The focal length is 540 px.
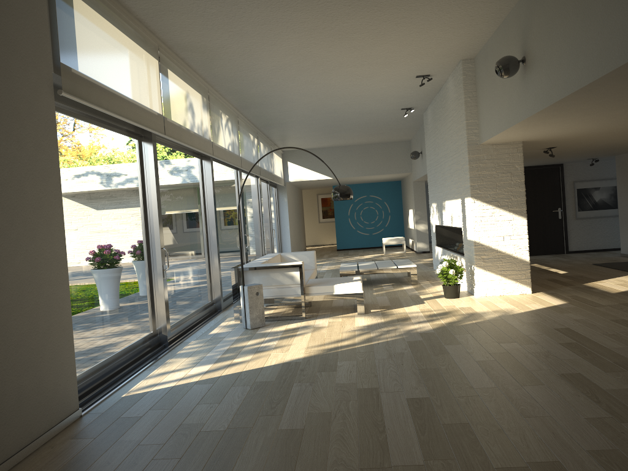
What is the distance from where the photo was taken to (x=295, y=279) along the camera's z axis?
6398mm

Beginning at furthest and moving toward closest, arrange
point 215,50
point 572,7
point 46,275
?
point 215,50
point 572,7
point 46,275

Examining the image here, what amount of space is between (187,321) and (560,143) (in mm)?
5546

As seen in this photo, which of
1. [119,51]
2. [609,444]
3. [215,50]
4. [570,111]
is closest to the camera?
[609,444]

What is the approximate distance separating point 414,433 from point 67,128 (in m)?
3.20

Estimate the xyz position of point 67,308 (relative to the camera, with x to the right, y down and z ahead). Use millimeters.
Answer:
(-1556, 502, 3429)

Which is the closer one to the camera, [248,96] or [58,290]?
[58,290]

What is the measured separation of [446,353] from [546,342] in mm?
863

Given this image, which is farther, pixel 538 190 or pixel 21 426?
pixel 538 190

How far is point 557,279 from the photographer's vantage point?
808cm

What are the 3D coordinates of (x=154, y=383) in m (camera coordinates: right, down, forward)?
(-1.21, 1.18, 4.13)

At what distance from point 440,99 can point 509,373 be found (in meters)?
5.82

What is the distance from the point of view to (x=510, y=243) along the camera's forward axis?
6.96 m

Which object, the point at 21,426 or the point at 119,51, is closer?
the point at 21,426

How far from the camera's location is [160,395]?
3.83 m

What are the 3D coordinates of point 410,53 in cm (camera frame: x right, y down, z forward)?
(115, -210, 650)

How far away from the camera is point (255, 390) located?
3.77 metres

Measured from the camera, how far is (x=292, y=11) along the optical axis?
495cm

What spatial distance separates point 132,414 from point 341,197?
4042 mm

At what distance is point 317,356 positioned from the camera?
4.60 m

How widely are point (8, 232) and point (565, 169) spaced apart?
11.4 metres

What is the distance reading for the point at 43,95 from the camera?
3.32 metres

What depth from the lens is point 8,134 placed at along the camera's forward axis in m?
2.96
